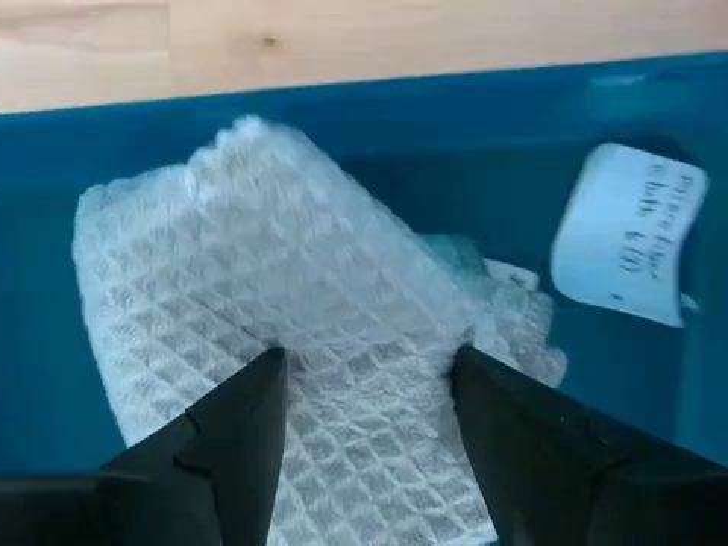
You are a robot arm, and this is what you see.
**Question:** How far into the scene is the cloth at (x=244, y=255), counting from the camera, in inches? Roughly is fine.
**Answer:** I'd estimate 4 in.

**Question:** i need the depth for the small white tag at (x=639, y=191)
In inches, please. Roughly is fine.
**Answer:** It's roughly 5 in from the lens.

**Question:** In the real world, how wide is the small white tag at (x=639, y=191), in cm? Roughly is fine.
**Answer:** Roughly 3 cm.

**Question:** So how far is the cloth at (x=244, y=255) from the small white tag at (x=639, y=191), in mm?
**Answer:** 107 mm

